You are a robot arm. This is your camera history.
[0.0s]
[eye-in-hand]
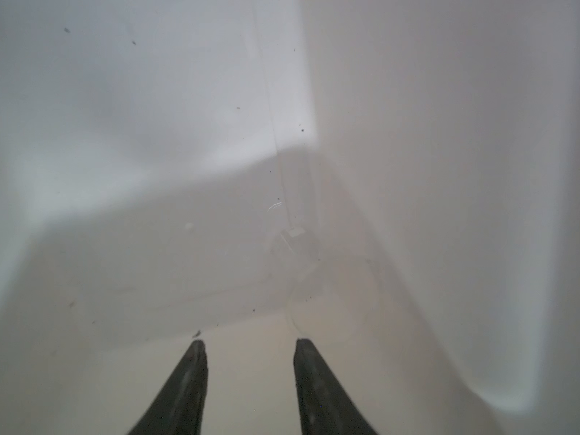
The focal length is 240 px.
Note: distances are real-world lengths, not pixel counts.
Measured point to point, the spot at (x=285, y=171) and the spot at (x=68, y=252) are fifteen centimetres apart.
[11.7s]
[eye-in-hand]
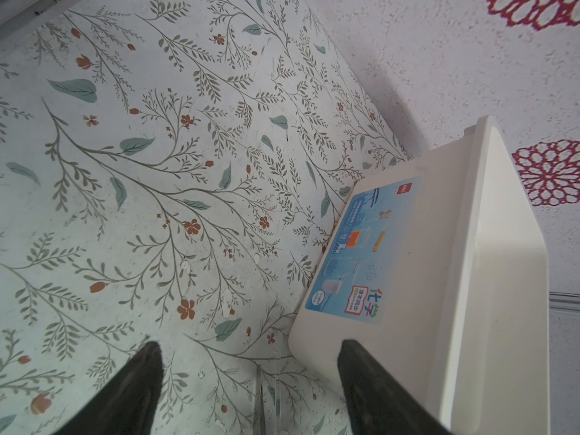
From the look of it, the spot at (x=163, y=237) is twenty-two centimetres from the camera.
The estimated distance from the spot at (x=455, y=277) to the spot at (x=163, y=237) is twenty-four centimetres.
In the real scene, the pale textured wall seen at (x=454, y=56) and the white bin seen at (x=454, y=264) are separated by thirty-nine centimetres, point to point.
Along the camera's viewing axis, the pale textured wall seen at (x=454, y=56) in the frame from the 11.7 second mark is forty-four centimetres out.
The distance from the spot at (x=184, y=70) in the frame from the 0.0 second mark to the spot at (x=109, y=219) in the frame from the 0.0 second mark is ten centimetres.
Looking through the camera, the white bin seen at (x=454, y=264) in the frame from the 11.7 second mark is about twenty centimetres away.
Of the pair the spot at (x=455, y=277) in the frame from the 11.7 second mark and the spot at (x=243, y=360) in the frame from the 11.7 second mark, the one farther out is the spot at (x=243, y=360) in the frame from the 11.7 second mark.
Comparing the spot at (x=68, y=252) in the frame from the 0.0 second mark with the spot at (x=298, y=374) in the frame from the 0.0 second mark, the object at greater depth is the spot at (x=68, y=252) in the frame from the 0.0 second mark.
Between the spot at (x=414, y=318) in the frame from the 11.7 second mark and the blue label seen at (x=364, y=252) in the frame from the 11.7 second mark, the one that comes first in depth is the spot at (x=414, y=318) in the frame from the 11.7 second mark.
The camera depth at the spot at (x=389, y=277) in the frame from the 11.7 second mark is twenty-five centimetres.
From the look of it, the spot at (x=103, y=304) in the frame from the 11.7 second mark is eighteen centimetres from the camera.
